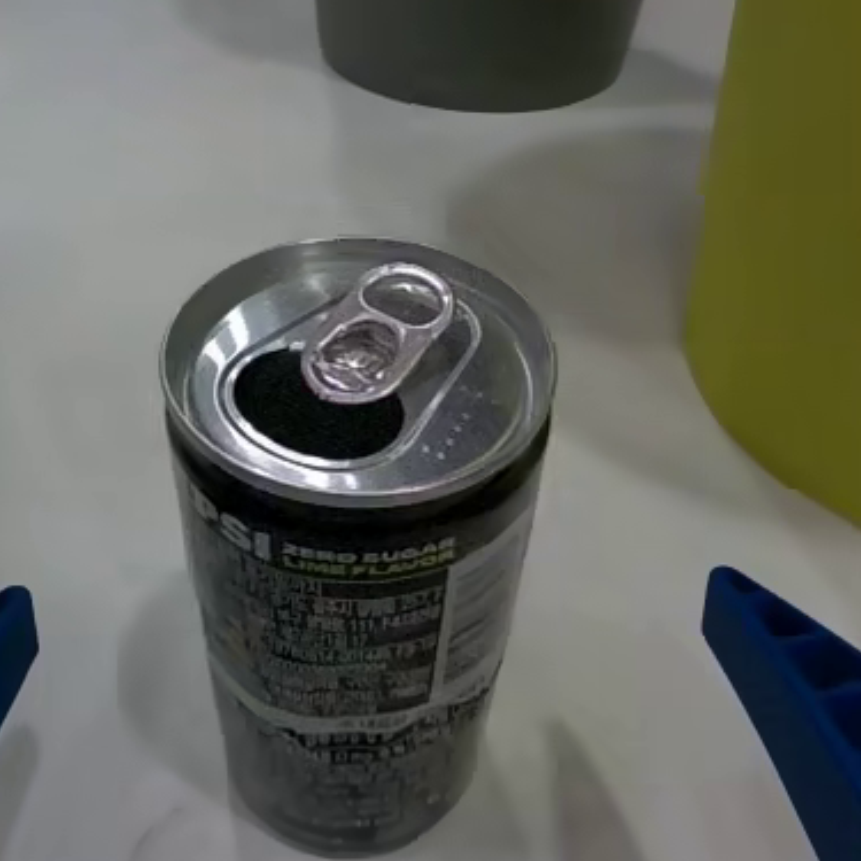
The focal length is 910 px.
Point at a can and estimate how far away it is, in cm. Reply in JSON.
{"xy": [359, 526], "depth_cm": 10.5}
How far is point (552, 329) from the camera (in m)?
0.294
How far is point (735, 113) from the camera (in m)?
0.231
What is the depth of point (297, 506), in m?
0.105
